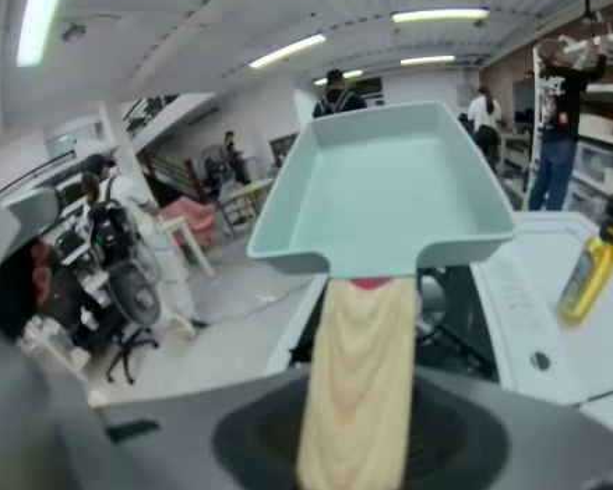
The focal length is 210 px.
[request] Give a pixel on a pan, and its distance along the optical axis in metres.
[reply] <376, 190>, 0.151 metres
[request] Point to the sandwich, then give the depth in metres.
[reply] no sandwich in view
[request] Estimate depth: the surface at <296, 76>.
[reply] 4.871 metres
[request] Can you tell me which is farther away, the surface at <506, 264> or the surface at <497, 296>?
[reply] the surface at <506, 264>
